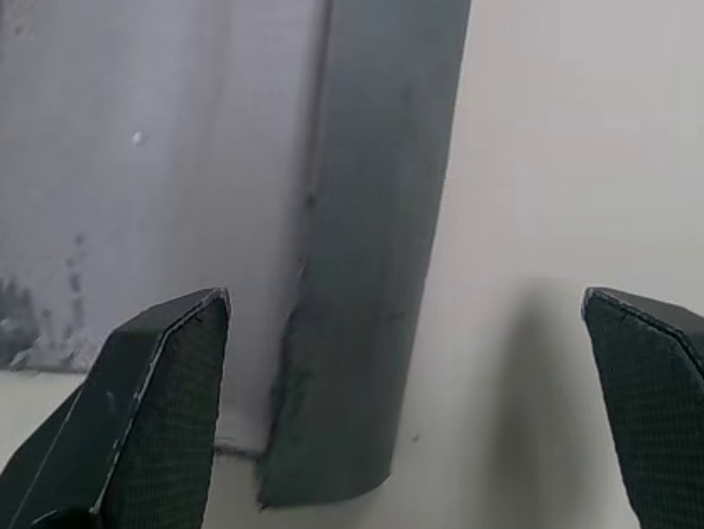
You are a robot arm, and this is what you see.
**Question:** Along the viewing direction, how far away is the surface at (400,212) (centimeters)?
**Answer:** That's 12.0 centimeters.

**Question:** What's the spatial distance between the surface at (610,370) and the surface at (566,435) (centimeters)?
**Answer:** They're about 2.0 centimeters apart.

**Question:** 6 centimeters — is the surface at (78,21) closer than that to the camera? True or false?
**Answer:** false

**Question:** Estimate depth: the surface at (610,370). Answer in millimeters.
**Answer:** Maybe 99 millimeters.

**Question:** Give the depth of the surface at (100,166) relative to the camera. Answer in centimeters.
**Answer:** Depth: 13.4 centimeters.

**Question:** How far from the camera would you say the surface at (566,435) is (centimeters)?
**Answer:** 11.4 centimeters from the camera.

